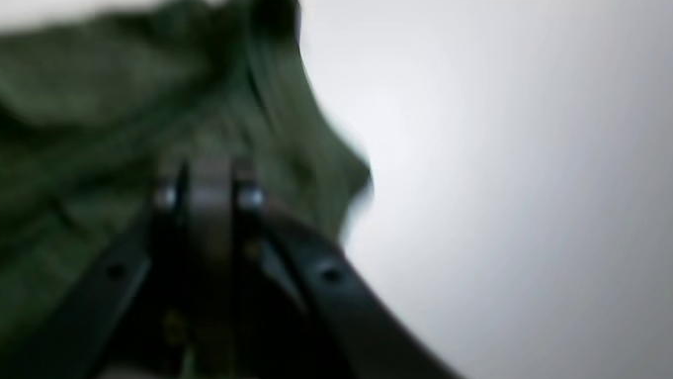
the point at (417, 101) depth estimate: 320mm
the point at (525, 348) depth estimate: 243mm
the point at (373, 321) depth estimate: 73mm
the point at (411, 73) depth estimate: 332mm
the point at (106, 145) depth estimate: 271mm
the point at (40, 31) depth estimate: 312mm
